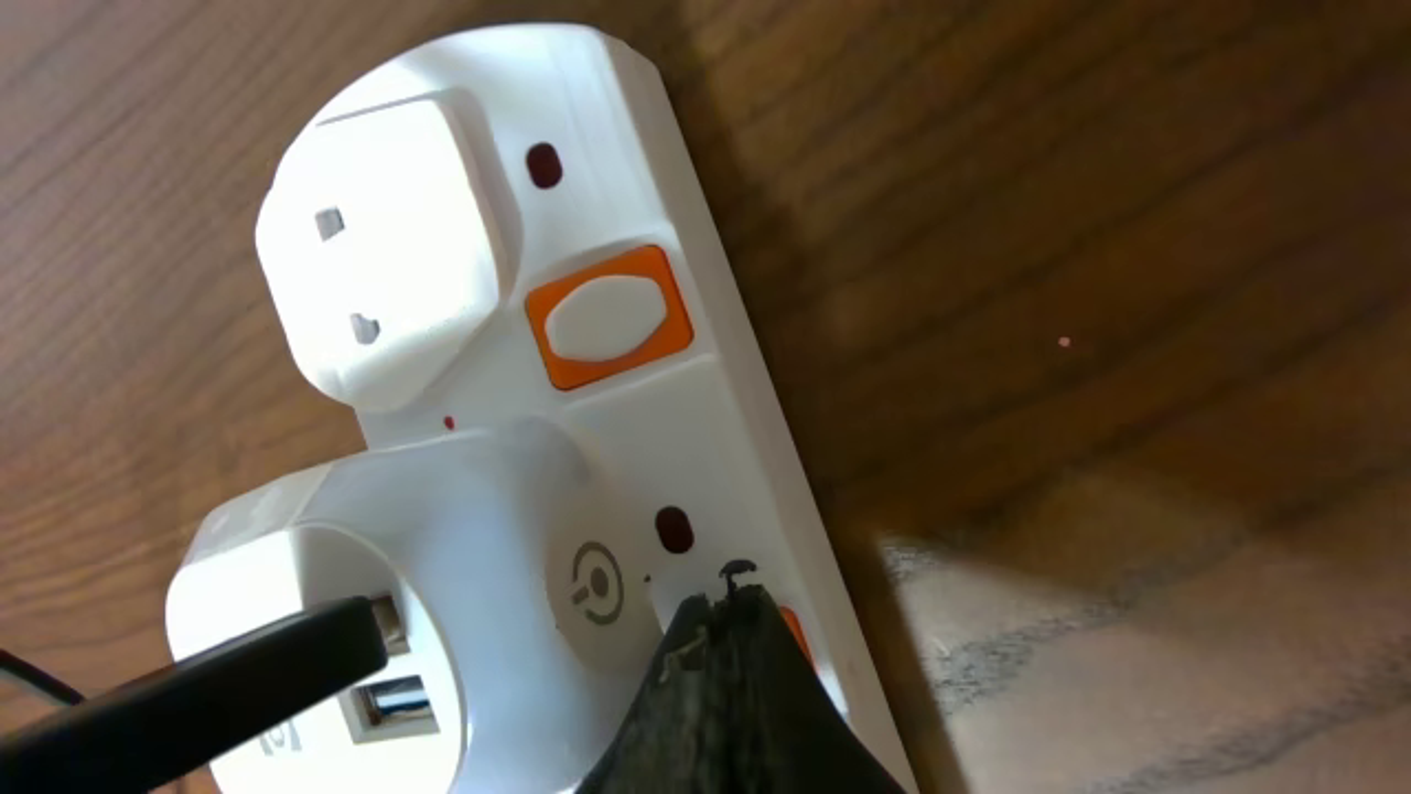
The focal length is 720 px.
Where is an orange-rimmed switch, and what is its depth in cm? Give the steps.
Position in the image: (609, 320)
Endpoints: (539, 343), (677, 292)
Apparent span = sqrt((677 - 539)^2 + (343 - 292)^2) = 147 px
Actual span ≈ 2.2 cm
Distance from the camera = focal length * actual span / apparent span = 720 * 2.2 / 147 = 10.8 cm
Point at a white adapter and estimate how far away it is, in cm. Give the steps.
Position in the image: (492, 256)
Endpoints: (169, 596), (769, 381)
Apparent span = sqrt((769 - 169)^2 + (596 - 381)^2) = 637 px
Actual span ≈ 9.1 cm
Distance from the camera = focal length * actual span / apparent span = 720 * 9.1 / 637 = 10.3 cm
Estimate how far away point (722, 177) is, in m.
0.118
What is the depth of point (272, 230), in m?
0.121
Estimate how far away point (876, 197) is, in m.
0.108
